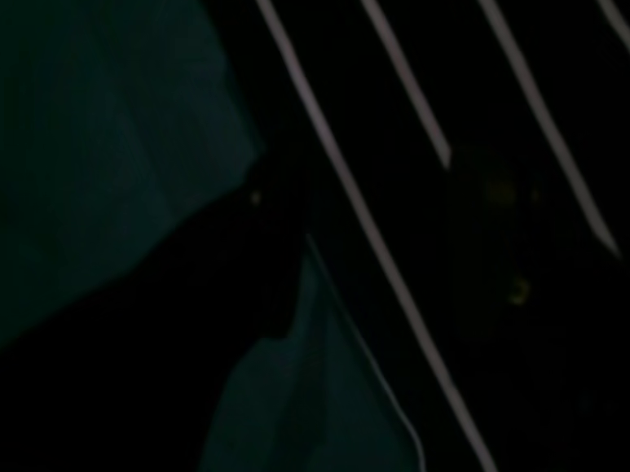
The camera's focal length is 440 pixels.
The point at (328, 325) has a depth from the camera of 15 cm.
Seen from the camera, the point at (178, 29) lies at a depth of 16 cm.
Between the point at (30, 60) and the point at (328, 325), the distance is 14 cm.
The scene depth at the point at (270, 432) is 16 cm.
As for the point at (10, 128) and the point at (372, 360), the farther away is the point at (10, 128).
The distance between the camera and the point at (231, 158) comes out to 16 cm.
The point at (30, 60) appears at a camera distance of 17 cm.
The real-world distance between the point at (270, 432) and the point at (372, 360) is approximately 4 cm.
